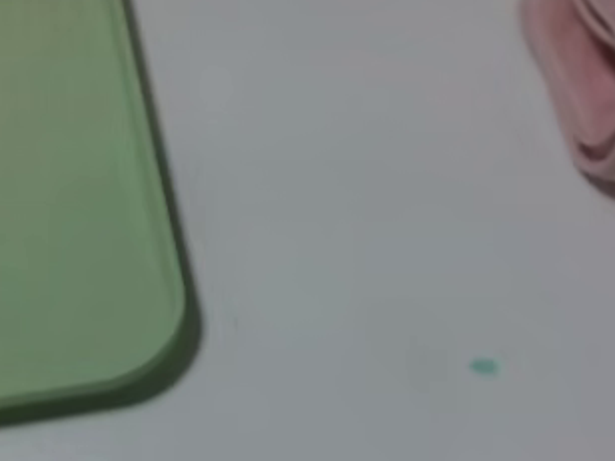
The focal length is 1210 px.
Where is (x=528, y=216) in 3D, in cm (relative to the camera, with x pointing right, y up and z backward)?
(7.0, 0.4, -39.4)

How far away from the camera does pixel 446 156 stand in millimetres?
406

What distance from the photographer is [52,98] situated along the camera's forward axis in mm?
400

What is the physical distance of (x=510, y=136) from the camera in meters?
0.41

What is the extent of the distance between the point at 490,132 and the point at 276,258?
0.09m

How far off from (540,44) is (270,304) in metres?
0.14

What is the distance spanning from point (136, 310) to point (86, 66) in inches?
3.82

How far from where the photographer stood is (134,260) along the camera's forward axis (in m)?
0.37

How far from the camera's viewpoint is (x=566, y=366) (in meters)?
0.36

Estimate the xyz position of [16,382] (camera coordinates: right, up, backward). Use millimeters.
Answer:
(-83, -43, -340)

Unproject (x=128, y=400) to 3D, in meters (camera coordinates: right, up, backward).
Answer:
(-0.052, -0.049, -0.348)

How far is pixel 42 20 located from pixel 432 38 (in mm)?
135

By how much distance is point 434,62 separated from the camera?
42.8 cm

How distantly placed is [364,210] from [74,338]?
103 mm

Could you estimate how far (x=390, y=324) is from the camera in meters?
0.37

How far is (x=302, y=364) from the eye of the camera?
358 mm

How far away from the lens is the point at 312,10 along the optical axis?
437mm

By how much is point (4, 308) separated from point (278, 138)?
0.11 m
